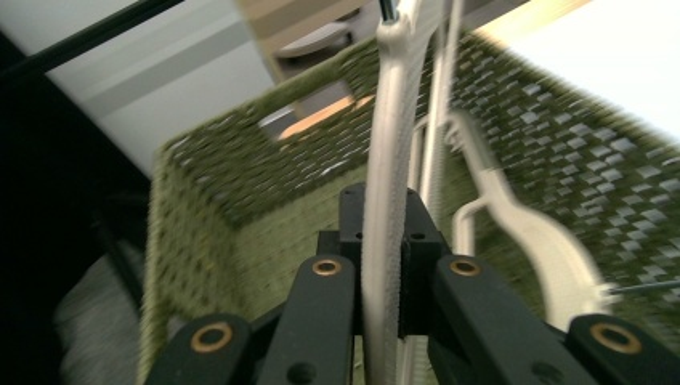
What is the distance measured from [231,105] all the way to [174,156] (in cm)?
115.8

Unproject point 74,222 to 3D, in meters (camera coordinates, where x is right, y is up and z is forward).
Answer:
(-0.809, -0.091, 1.049)

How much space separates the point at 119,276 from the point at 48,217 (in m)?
0.26

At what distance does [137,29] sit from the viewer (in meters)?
1.10

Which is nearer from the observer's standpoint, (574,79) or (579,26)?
(574,79)

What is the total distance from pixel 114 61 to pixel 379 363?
1364 millimetres

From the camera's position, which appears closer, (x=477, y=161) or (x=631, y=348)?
(x=631, y=348)

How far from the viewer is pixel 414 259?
80mm

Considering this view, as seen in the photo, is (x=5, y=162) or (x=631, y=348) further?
(x=5, y=162)

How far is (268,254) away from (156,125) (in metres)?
1.18

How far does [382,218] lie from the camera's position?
2.72 inches

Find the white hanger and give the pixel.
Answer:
(387, 199)

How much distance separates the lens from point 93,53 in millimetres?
1085

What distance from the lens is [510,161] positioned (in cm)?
27.0

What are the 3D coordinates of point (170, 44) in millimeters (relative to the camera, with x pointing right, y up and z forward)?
(-569, 498, 1160)

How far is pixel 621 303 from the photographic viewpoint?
0.21 meters

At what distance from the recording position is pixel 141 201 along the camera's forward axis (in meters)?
1.14

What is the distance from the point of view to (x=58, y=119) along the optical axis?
0.95m
